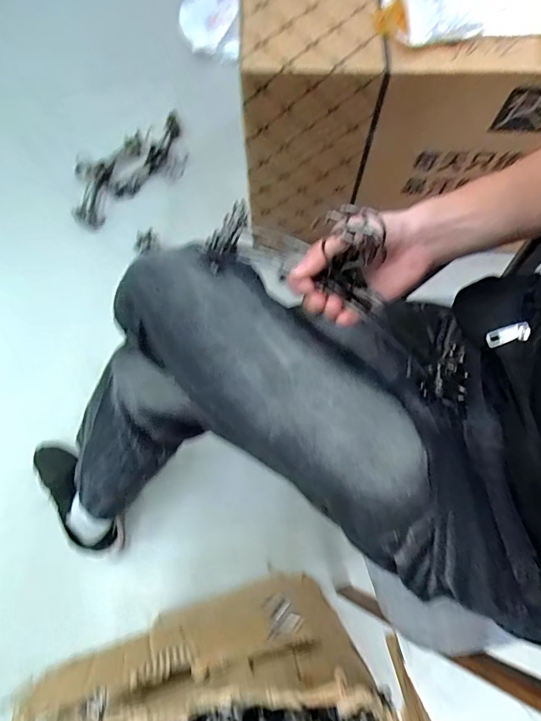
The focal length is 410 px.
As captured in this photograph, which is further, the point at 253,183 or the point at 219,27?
the point at 219,27

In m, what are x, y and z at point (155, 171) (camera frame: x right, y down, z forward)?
(-0.311, -0.513, 1.125)

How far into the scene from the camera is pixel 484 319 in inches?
16.28

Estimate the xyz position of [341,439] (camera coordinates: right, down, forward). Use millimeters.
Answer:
(64, 72, 377)

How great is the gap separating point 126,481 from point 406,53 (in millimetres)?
790

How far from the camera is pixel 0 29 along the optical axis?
2.428ft

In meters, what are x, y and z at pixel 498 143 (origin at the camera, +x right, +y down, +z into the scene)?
(0.417, -0.396, 0.755)

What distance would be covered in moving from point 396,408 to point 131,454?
406 mm

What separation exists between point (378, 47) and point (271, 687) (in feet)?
2.746

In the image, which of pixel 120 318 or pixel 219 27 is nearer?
pixel 120 318

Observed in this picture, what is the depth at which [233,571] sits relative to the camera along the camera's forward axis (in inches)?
36.06

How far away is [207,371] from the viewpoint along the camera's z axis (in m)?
0.405

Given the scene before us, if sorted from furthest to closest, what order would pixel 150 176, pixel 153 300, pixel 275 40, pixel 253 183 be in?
pixel 150 176
pixel 253 183
pixel 275 40
pixel 153 300

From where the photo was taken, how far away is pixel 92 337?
5.090 ft

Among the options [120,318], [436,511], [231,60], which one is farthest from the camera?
[231,60]

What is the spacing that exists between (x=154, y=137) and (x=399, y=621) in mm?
1211

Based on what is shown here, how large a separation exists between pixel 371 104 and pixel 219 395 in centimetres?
56.9

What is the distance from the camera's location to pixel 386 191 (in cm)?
84.0

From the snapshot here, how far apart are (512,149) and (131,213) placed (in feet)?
3.130

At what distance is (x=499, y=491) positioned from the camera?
1.191 ft

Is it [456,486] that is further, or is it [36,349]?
[36,349]

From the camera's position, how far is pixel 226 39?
122.0 cm

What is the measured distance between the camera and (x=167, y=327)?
16.77 inches
